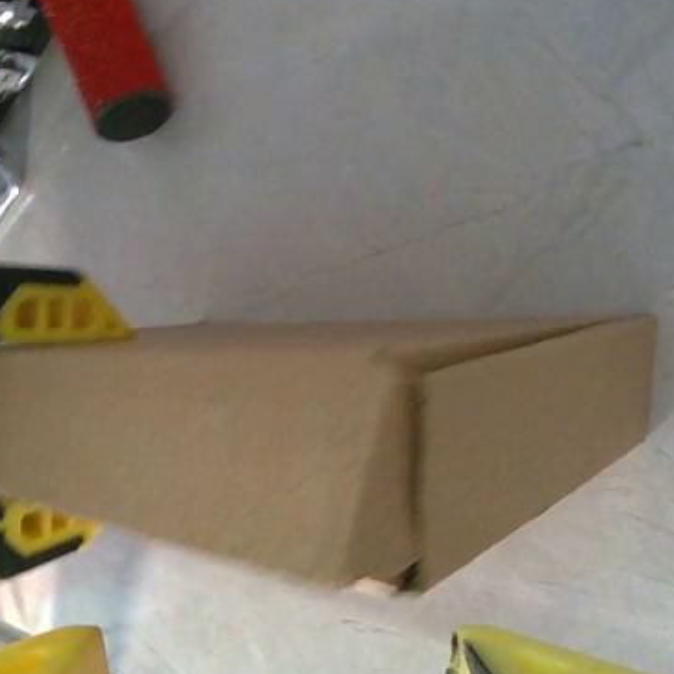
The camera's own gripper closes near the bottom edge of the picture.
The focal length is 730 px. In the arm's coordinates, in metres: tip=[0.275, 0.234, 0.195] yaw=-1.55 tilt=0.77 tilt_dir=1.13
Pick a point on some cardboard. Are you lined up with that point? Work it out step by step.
Cardboard: at (323, 452)
Where the gripper would land if it went straight down: (474, 544)
Offset right in the picture ≈ -0.018 m
Offset up in the picture ≈ 0.019 m
Picture right, in the arm's axes = (cos(yaw), sin(yaw)) = (cos(-1.55), sin(-1.55)) = (0.021, -1.000)
Picture up, in the arm's axes = (-sin(yaw), cos(yaw)) = (1.000, 0.021)
Move = offset right · picture right + offset up · picture up = -0.018 · (0.021, -1.000) + 0.019 · (1.000, 0.021) = (0.019, 0.018) m
Target = tip + move = (0.275, 0.234) + (0.019, 0.018) = (0.294, 0.252) m
Distance to move = √(0.019² + 0.018²) = 0.026 m
Lined up (within 0.02 m)? 0.026 ≥ 0.02, so no
